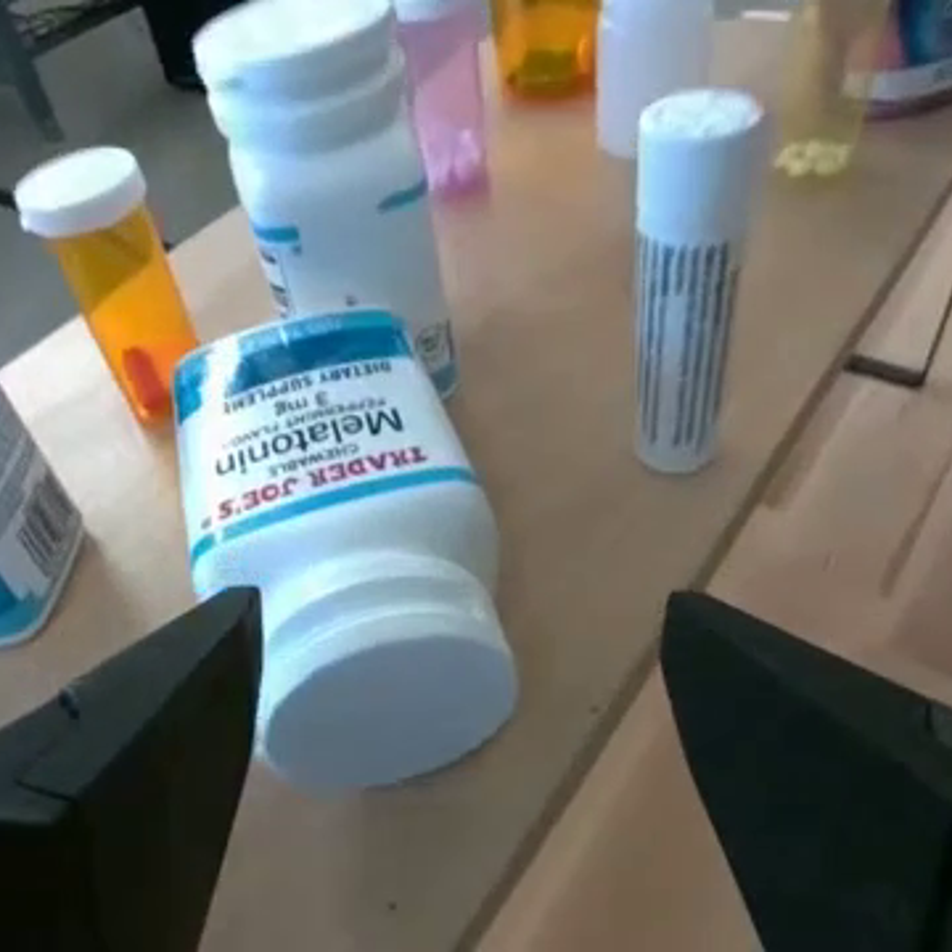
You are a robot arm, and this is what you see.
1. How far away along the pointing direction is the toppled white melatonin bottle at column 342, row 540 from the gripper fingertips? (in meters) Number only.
0.026
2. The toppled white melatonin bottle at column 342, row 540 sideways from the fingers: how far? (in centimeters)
left 2.0
